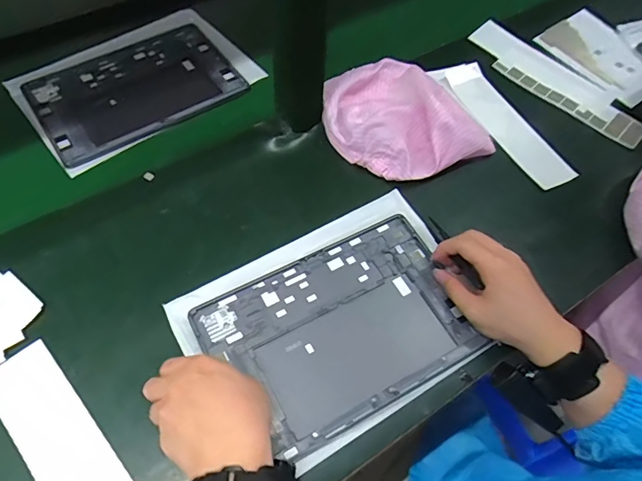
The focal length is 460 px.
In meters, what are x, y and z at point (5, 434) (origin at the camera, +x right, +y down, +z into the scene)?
(-0.271, 0.167, 0.396)

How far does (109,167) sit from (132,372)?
0.262 meters

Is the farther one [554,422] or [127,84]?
[127,84]

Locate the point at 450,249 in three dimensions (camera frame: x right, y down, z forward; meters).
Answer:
(0.128, 0.009, 0.455)

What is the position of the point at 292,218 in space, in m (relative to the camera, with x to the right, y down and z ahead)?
(-0.034, -0.026, 0.543)

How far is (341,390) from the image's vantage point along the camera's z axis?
0.428 meters

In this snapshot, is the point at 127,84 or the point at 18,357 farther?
the point at 127,84

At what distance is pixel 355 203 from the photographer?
0.552 m

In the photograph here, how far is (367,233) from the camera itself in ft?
1.696

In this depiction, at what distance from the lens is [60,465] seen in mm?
386

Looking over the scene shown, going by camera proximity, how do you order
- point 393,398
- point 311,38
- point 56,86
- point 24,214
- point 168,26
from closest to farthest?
point 393,398
point 311,38
point 24,214
point 56,86
point 168,26

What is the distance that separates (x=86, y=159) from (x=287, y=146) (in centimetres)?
24.4

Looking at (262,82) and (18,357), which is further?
(262,82)

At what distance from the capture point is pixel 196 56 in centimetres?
67.7

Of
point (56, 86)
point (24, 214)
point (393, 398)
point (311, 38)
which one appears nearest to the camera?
point (393, 398)

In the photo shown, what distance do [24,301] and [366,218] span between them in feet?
1.186

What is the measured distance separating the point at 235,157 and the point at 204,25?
11.04 inches

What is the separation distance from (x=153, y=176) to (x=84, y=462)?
11.99 inches

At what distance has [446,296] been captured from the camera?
1.550 feet

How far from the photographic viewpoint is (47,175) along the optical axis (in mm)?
552

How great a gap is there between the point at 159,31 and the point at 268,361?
540mm

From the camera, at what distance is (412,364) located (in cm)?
44.4

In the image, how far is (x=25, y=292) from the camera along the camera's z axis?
457 millimetres
